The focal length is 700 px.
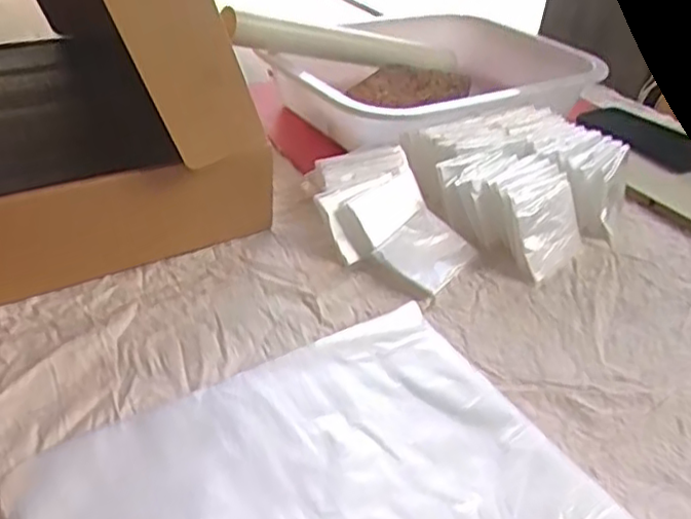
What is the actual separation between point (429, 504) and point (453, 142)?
376 millimetres

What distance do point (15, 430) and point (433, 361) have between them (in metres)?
0.278

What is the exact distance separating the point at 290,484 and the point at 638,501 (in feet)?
0.711

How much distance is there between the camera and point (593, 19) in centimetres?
203.4

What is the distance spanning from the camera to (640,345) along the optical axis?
21.63 inches

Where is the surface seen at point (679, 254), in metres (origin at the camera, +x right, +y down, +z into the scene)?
(0.319, -0.005, 0.664)

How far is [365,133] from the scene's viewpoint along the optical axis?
716mm

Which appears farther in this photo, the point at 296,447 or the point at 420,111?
the point at 420,111

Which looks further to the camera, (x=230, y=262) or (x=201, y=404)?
(x=230, y=262)

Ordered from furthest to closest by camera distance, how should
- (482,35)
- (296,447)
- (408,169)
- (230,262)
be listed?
(482,35), (408,169), (230,262), (296,447)

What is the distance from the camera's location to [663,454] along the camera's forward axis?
18.17 inches

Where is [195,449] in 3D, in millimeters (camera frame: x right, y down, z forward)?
(-91, 116, 425)

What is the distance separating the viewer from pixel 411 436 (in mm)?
446

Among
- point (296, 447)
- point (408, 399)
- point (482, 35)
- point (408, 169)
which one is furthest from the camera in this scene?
point (482, 35)

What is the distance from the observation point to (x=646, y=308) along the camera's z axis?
591mm

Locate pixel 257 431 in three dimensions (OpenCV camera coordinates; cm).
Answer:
(-5.6, 10.8, 43.8)

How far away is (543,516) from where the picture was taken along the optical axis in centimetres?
40.0

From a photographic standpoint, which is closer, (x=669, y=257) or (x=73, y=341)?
(x=73, y=341)

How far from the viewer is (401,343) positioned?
507 millimetres

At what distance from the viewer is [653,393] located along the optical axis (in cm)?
50.5

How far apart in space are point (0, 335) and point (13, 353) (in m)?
0.026

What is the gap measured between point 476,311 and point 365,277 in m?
0.096

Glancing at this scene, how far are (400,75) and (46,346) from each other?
0.526 meters
